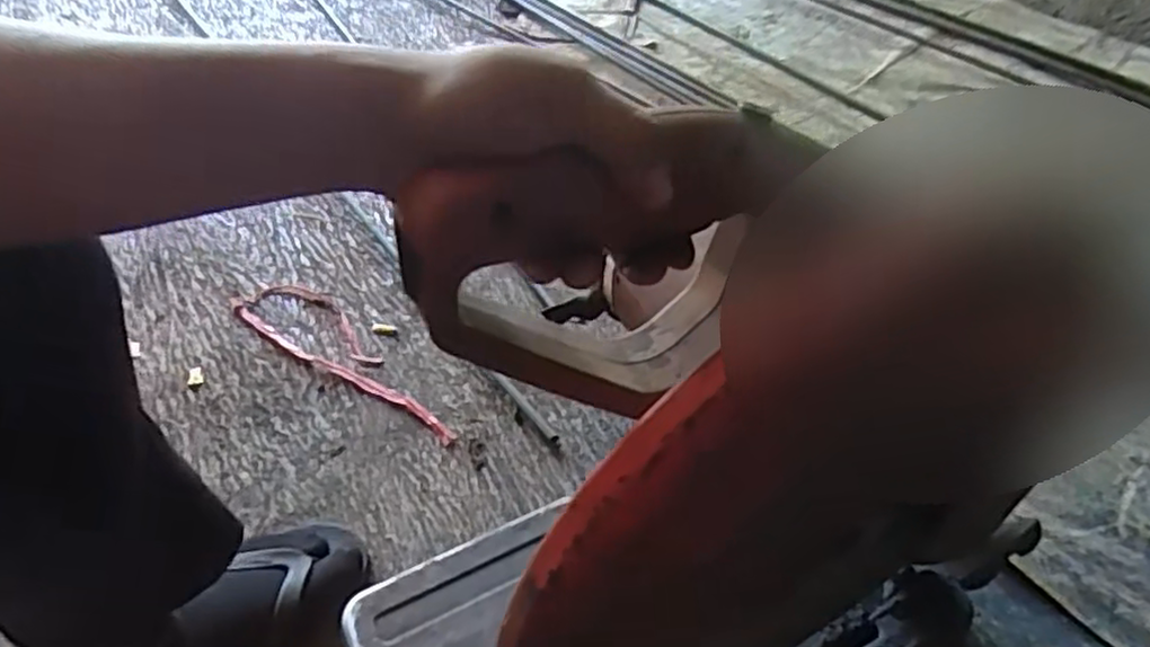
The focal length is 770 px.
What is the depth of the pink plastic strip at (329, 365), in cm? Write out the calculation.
Endpoints: (230, 304), (456, 435)
Real size ≈ 30.4 cm
Size in pixels = √((456 − 230)² + (435 − 304)²) = 261 px
Depth = focal length × real size / size in pixels = 770 × 30.4 / 261 = 89.7 cm
